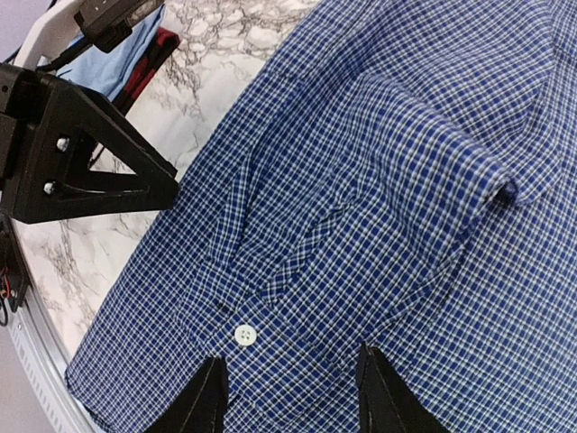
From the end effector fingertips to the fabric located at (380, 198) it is 4.4 in.
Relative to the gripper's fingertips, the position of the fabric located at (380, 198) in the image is higher.
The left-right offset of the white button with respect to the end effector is 0.8 in left.
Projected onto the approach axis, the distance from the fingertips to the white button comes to 2.4 in.
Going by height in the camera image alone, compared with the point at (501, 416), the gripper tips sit higher.
